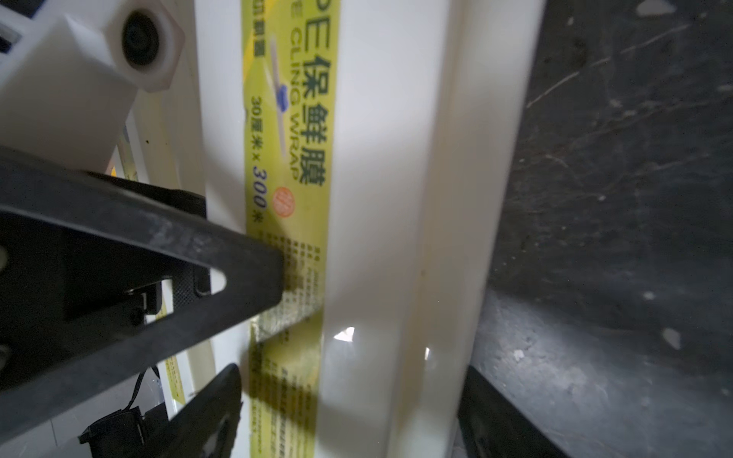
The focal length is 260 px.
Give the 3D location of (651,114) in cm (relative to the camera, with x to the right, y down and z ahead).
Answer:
(10.1, -3.7, 8.8)

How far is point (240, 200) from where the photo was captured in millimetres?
80

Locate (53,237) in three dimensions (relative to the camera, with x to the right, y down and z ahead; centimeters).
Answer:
(-8.1, 0.2, 6.8)

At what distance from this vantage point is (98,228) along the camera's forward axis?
61mm

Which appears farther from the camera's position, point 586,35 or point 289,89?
point 586,35

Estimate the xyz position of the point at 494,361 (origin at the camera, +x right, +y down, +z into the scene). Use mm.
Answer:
(70, 63, 130)

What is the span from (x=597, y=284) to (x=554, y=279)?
0.014m

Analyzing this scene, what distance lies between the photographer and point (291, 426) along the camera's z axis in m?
0.084

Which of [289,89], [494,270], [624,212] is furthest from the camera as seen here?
[494,270]

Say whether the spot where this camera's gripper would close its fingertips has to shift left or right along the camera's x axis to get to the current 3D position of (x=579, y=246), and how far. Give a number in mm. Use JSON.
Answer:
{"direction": "right", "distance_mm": 90}

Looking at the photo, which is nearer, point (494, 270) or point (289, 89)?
point (289, 89)

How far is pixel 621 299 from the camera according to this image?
0.324 feet

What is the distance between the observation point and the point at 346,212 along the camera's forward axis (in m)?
0.066

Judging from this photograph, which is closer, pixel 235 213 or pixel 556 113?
pixel 235 213

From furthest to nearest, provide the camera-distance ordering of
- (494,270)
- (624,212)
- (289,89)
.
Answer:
(494,270) → (624,212) → (289,89)

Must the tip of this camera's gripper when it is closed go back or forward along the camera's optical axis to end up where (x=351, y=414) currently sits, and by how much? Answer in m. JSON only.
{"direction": "back", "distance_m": 0.019}

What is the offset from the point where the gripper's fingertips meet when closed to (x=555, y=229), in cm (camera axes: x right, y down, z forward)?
(8.3, -5.0, 1.3)

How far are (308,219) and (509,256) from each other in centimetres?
9.9

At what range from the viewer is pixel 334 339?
2.89 inches

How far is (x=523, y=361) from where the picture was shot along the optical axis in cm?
12.2

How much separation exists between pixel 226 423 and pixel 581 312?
0.140m

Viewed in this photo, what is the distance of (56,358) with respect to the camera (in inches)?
2.69

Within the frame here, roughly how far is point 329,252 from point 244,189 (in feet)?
0.109

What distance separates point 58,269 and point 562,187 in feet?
0.562

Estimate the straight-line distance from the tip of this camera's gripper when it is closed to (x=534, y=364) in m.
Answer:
0.086

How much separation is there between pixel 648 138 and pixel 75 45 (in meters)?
0.186

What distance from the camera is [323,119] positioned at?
6.3 centimetres
